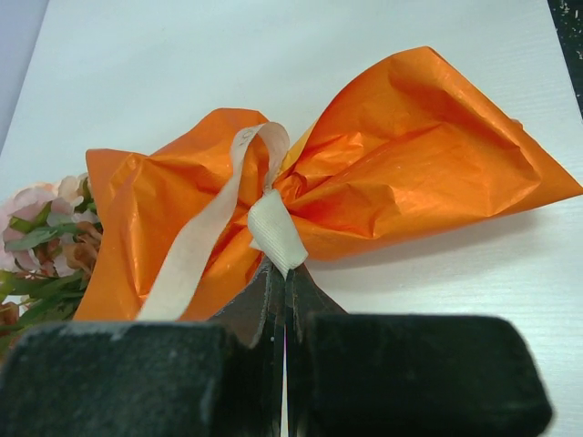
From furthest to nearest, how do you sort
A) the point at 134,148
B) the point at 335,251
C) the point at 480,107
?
the point at 134,148
the point at 335,251
the point at 480,107

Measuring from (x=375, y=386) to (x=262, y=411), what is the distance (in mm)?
39

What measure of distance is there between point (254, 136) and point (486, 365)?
0.25m

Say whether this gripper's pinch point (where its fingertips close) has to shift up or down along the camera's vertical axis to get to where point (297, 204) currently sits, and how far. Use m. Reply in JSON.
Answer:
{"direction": "up", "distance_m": 0.030}

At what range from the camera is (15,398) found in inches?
1.17

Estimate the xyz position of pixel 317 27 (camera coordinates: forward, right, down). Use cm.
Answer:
(38.2, 2.7, -20.7)

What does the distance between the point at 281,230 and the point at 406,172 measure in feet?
0.41

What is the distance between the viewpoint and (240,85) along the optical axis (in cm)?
39.6

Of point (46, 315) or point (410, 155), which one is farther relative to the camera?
point (46, 315)

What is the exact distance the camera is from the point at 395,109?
0.840 feet

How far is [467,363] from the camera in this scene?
1.26 inches

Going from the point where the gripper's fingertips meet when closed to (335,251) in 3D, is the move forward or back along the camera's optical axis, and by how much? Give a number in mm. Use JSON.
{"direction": "forward", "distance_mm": 100}

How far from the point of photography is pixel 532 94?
10.96 inches

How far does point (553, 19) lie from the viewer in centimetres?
29.2

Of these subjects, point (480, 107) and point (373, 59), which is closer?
point (480, 107)

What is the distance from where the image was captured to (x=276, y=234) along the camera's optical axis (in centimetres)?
12.9

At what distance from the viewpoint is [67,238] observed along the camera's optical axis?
12.72 inches

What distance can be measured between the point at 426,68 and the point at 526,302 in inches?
6.62

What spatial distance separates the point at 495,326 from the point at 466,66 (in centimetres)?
33.3

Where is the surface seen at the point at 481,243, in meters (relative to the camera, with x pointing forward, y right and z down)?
(0.258, 0.137, 0.017)

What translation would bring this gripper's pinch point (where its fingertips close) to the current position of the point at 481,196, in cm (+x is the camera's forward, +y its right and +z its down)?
(6.1, 11.5, -3.3)

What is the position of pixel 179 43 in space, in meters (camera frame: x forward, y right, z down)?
(0.461, -0.146, -0.230)

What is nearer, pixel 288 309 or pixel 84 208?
pixel 288 309

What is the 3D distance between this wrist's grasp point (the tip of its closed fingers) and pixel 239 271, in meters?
0.12

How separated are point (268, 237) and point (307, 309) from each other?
0.04 metres

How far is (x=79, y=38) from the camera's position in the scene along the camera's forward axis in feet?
1.84

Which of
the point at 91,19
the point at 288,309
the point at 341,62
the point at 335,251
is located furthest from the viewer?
the point at 91,19
